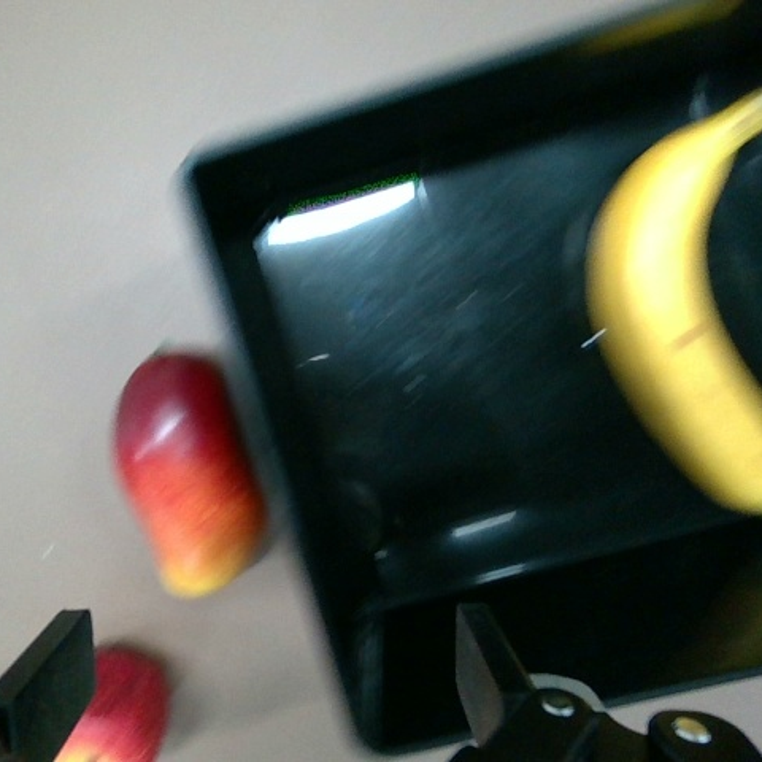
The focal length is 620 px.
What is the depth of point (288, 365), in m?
0.316
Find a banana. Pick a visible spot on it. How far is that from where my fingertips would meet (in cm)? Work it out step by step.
Where the fingertips would meet: at (279, 620), depth ≈ 16.4 cm
Banana: at (681, 373), depth ≈ 27.3 cm
Ahead = object depth - fingertip depth = 27.3 - 16.4 = 10.9 cm
Right of the fingertips ≈ 17.3 cm
Down from the fingertips ≈ -6.9 cm
Distance = sqrt(ahead^2 + right^2 + down^2) = sqrt(10.9^2 + 17.3^2 + (-6.9)^2) = 21.6 cm
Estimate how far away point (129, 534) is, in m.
0.339
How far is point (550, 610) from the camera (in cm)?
29.4
